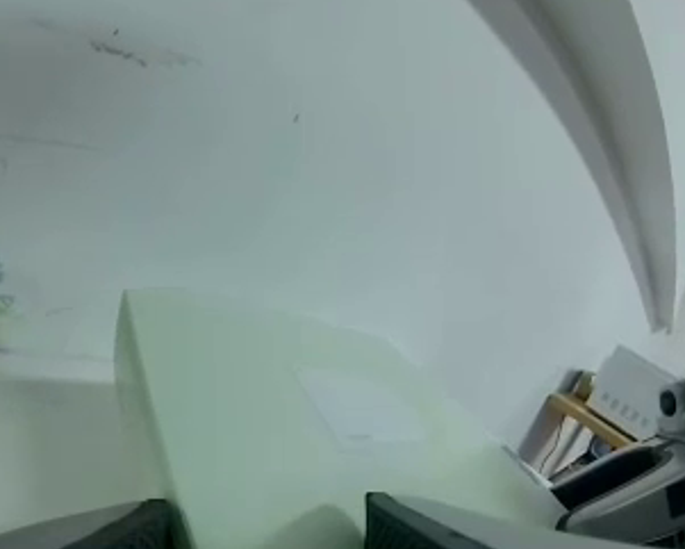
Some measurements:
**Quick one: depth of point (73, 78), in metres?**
0.214m

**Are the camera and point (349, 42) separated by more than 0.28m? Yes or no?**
yes

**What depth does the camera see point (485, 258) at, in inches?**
24.1in

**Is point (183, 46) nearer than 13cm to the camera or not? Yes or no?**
no

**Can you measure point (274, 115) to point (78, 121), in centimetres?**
18.1cm

